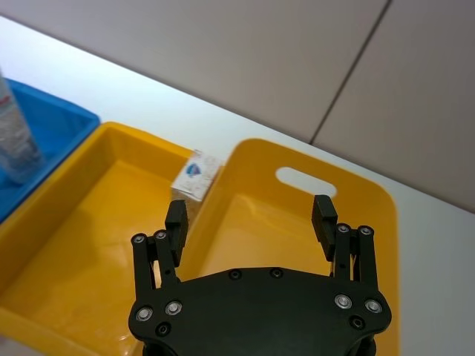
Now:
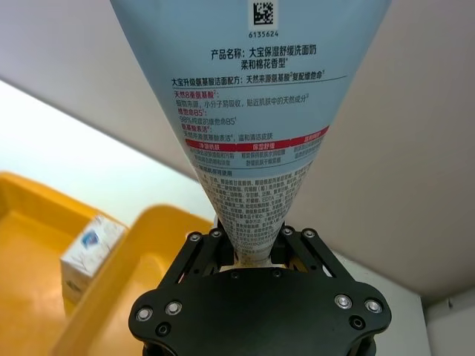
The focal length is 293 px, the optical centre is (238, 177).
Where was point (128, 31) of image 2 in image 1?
moved
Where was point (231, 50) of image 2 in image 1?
out of view
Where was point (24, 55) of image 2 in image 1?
[108, 25]
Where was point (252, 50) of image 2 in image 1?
out of view
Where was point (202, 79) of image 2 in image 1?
moved
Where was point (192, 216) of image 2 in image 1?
[284, 147]
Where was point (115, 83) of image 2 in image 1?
[191, 36]
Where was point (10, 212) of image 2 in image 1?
[116, 161]
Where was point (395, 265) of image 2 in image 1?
out of view
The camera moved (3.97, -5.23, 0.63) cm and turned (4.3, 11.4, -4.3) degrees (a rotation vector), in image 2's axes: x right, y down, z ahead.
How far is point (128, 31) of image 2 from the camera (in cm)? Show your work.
Same point in image 1: it moved, so can't triangulate
Depth: about 7.7 cm
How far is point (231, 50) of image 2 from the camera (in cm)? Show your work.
Same point in image 1: out of view, so can't triangulate
Depth: about 7.1 cm
